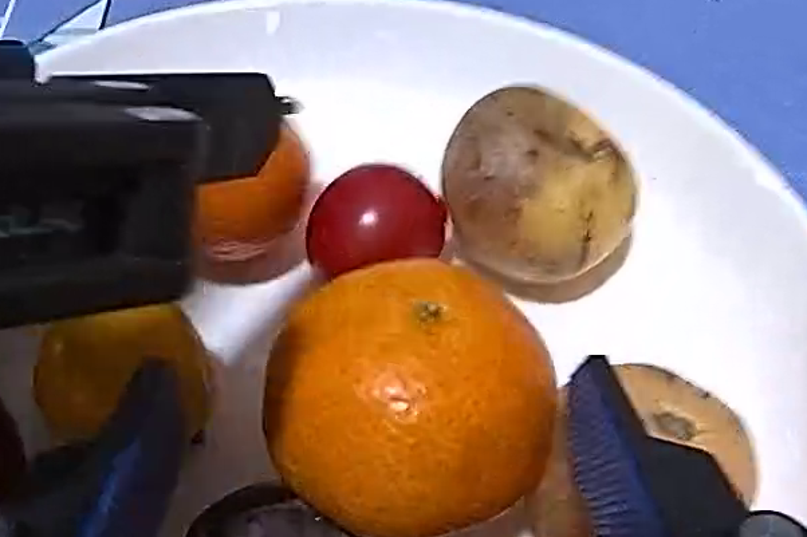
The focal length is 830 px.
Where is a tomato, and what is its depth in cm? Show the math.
Position in the image: (370, 214)
Edges: (306, 230), (441, 202)
Span in the image = sqrt((441 - 306)^2 + (230 - 202)^2) = 138 px
Actual span: about 3.1 cm
Distance = focal length * actual span / span in the image = 830 * 3.1 / 138 = 18.6 cm
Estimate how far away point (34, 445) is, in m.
0.171
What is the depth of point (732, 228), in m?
0.179
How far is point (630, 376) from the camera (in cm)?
14.1
